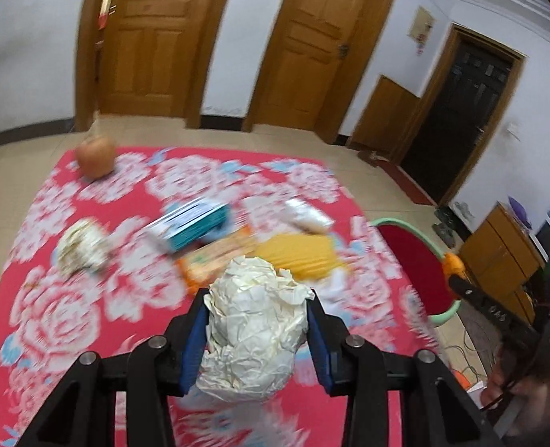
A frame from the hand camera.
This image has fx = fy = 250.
Between pixel x=310, y=424 and pixel x=141, y=154, the greater distance from the camera belongs to pixel x=141, y=154.
Seen from the camera, pixel x=148, y=148 lies at a depth of 388 mm.
The distance separating pixel x=303, y=148 and pixel x=148, y=148 is roughly 1761 mm.
From the viewpoint of this photo, pixel x=299, y=318 is 99 mm away.
From the lens, pixel x=265, y=163 is about 461 mm away.
Pixel x=303, y=148 sits 2012 mm from the camera.
